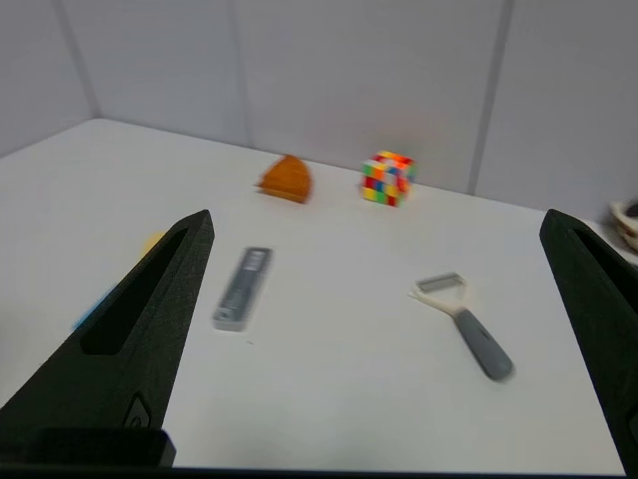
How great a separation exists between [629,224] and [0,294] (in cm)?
75.7

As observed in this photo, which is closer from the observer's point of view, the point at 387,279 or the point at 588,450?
the point at 588,450

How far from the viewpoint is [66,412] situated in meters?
0.064

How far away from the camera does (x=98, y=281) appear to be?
0.531m

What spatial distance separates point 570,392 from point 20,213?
74.9cm

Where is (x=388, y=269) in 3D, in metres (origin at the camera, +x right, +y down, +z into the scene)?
(0.086, 0.036, 0.527)

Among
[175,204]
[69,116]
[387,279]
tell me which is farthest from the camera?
[69,116]

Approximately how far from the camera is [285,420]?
37.8 cm

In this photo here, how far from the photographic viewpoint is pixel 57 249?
58.4 cm

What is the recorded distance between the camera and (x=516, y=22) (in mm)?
491

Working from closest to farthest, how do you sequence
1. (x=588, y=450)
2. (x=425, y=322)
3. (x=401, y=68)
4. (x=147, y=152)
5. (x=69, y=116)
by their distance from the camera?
(x=588, y=450), (x=425, y=322), (x=401, y=68), (x=147, y=152), (x=69, y=116)

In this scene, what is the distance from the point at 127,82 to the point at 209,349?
642mm

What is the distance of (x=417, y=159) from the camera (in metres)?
0.656

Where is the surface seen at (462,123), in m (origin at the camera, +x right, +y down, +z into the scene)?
(0.199, -0.161, 0.590)

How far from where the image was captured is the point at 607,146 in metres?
0.520

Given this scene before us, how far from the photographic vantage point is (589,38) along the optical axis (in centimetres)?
46.5

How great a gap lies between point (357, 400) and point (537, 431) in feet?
0.510

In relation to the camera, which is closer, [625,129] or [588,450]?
[588,450]

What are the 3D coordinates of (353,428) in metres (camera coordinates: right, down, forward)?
(0.030, 0.163, 0.368)

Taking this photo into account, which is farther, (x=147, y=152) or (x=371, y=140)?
(x=147, y=152)

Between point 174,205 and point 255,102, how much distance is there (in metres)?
0.228

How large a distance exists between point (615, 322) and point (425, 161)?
1.960 feet

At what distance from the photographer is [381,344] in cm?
43.7
